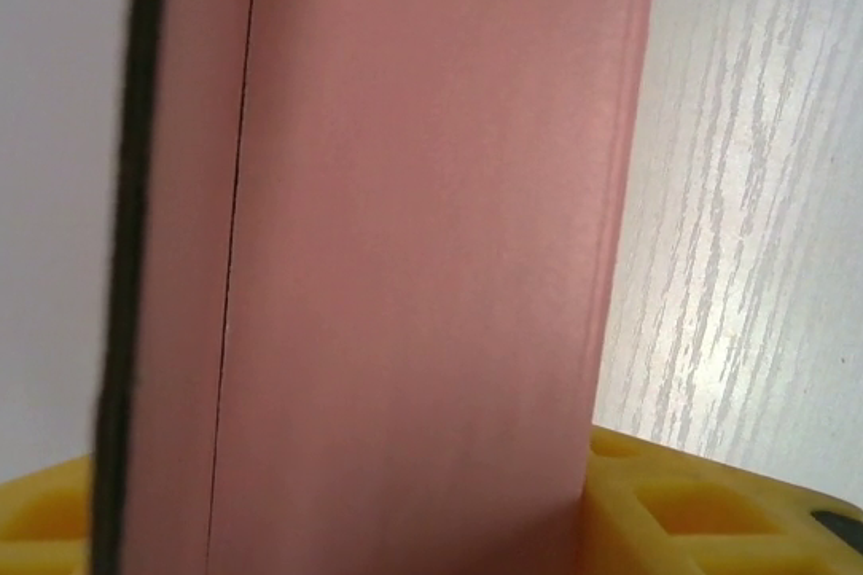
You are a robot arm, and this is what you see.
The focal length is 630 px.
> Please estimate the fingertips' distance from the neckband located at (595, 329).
This photo doesn't show any neckband.
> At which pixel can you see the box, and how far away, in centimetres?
(414, 231), 5.8 cm
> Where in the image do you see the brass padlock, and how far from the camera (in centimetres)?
I can't see the brass padlock here.
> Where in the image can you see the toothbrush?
I can't find the toothbrush in this picture.
